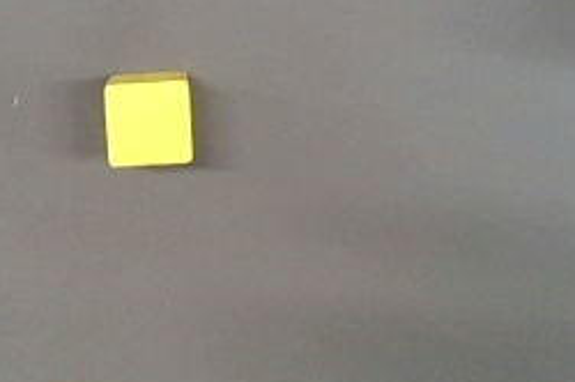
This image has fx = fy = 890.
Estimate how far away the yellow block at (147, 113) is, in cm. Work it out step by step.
Physical size ≈ 5.2 cm
Opposite edges: (146, 75), (150, 164)
Size in the image = sqrt((150 - 146)^2 + (164 - 75)^2) = 89 px
Distance from the camera = focal length * physical size / size in the image = 890 * 5.2 / 89 = 52.0 cm
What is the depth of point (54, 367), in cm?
59.5
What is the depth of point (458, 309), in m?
0.58
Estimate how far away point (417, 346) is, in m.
0.59
